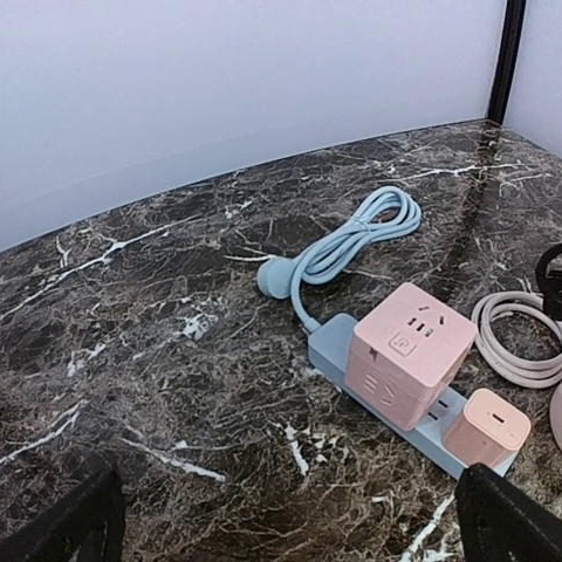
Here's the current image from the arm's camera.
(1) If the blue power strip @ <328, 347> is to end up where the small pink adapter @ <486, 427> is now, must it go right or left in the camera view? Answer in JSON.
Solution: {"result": "right"}
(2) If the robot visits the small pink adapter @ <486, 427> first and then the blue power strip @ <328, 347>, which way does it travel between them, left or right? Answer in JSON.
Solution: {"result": "left"}
